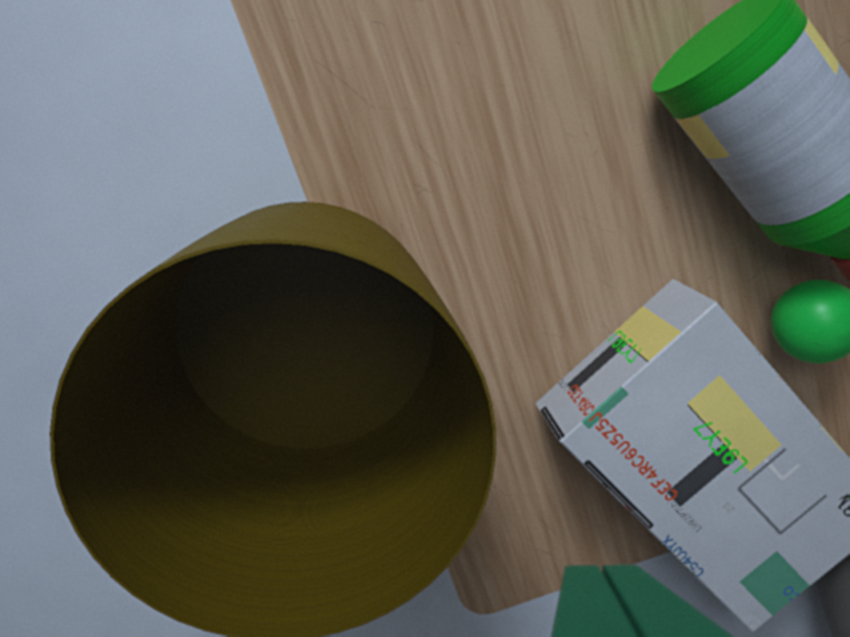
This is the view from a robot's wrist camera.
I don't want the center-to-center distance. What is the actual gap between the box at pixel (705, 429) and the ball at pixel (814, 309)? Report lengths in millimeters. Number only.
14
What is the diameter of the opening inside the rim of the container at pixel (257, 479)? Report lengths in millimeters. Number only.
130
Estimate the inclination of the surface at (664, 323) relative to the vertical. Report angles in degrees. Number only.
0
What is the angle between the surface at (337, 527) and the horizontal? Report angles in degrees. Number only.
88
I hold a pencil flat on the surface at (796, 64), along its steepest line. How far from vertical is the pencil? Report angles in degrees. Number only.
79
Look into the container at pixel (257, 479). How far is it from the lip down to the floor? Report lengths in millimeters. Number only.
128
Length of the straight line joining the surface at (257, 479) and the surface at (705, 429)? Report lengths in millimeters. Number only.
202
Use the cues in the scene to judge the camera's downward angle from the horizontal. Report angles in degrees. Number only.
73
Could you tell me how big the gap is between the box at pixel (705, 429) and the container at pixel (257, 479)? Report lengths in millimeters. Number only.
56
